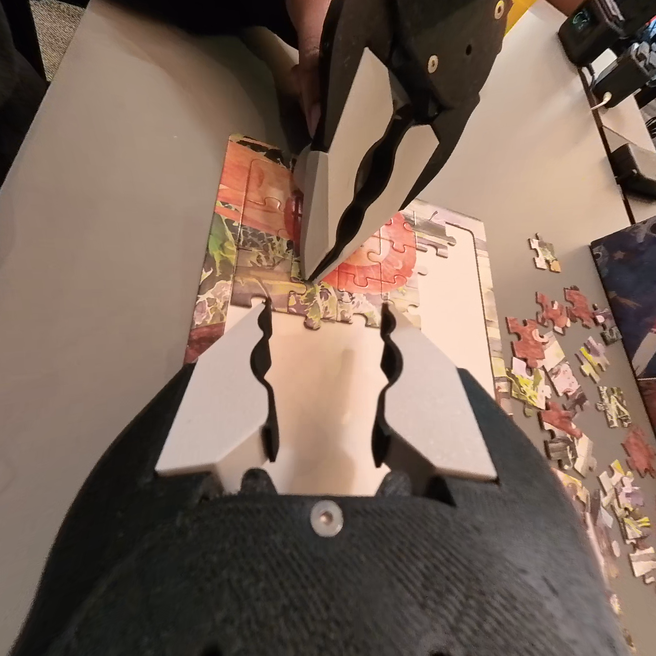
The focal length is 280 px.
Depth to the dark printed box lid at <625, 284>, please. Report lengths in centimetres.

The camera is 27.7 cm from the dark printed box lid at <625, 284>.

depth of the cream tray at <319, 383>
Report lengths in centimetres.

Roughly 15.4 cm from the viewpoint.

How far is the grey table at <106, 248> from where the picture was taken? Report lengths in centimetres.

The camera is 13.4 cm from the grey table at <106, 248>.

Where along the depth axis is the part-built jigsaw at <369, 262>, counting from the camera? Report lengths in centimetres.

The depth is 19.0 cm.

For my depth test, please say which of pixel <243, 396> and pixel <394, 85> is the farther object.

The more distant is pixel <394, 85>.

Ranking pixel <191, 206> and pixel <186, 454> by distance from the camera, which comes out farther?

Probably pixel <191, 206>.

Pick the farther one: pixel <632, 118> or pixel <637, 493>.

Pixel <632, 118> is the farther one.

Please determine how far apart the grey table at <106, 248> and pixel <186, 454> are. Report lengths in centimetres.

Estimated: 12.3 cm.

